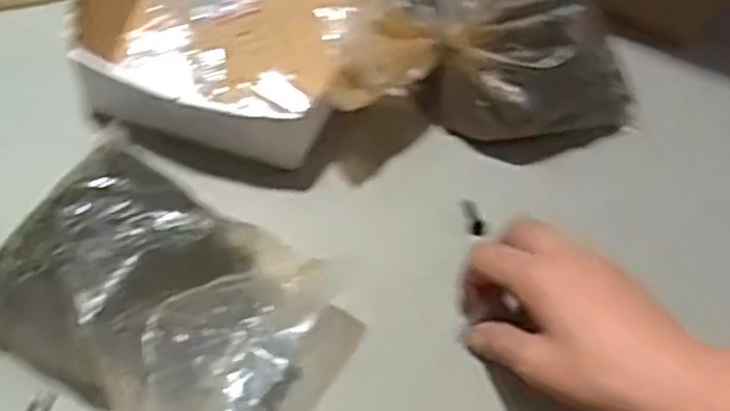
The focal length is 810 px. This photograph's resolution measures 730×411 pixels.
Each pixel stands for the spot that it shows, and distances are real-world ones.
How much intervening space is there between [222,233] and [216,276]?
25 millimetres

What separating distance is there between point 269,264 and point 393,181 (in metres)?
0.115

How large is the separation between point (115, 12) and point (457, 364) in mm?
325

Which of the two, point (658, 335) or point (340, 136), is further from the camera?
point (340, 136)

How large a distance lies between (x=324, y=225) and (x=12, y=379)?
0.216m

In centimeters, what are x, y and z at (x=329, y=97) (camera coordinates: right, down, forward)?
(-2.2, -6.6, 48.9)

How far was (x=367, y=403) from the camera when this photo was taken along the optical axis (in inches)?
18.86

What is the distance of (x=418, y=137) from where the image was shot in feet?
1.822

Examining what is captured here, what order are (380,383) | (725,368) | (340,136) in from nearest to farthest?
(725,368)
(380,383)
(340,136)

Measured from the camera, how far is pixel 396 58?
0.498 metres

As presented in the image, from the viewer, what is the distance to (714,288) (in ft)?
1.821

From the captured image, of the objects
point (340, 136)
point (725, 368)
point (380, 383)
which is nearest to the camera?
point (725, 368)

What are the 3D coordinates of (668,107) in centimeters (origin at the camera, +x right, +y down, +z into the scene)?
(20.3, -6.8, 58.9)

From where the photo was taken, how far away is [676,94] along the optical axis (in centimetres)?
59.3

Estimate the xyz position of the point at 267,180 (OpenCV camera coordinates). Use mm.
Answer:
(-66, -17, 533)

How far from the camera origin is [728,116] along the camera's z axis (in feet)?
1.957

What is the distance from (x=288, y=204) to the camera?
1.726 feet

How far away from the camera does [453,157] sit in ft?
1.821

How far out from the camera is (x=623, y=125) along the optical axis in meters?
0.583

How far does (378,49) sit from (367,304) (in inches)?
6.11

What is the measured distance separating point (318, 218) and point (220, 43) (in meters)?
0.149

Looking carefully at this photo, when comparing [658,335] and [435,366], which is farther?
[435,366]
